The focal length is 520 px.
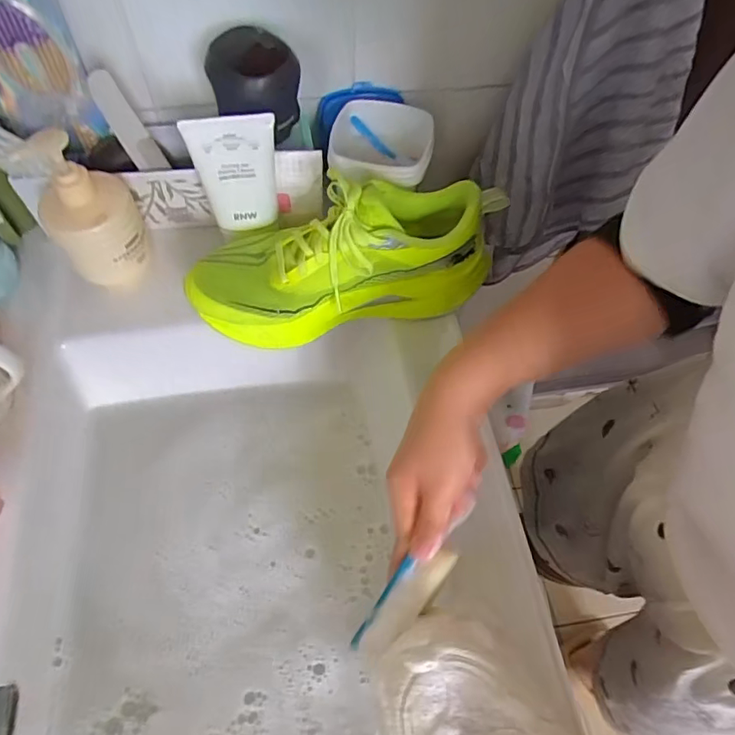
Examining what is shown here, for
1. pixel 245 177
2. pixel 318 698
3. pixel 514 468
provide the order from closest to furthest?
pixel 318 698, pixel 245 177, pixel 514 468

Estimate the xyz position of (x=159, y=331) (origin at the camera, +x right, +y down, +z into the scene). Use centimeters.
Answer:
(-20.2, -3.5, 50.5)

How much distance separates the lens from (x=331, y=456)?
51.7 cm

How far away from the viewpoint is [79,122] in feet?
1.64

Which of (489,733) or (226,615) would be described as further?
(226,615)

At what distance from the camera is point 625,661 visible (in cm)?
50.8

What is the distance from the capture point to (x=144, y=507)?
478mm

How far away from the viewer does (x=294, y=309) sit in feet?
1.49

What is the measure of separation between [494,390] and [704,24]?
17.25 inches

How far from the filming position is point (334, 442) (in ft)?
1.73

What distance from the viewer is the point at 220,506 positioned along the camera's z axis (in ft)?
1.60

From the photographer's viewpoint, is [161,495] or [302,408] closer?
[161,495]

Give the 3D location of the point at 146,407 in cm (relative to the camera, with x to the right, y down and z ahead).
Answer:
(-22.2, 4.0, 52.4)

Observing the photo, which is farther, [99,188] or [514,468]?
[514,468]

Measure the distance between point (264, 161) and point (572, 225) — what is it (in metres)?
0.39

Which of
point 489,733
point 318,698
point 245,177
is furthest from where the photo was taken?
point 245,177

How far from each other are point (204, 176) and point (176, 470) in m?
0.27

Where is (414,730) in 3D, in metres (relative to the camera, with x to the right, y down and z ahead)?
(0.027, 0.207, 0.298)

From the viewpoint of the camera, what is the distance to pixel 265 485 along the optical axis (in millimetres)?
501

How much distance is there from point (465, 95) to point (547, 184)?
141 mm

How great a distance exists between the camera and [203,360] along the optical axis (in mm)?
534

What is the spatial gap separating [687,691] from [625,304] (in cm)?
28.7

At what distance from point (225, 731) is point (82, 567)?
177mm
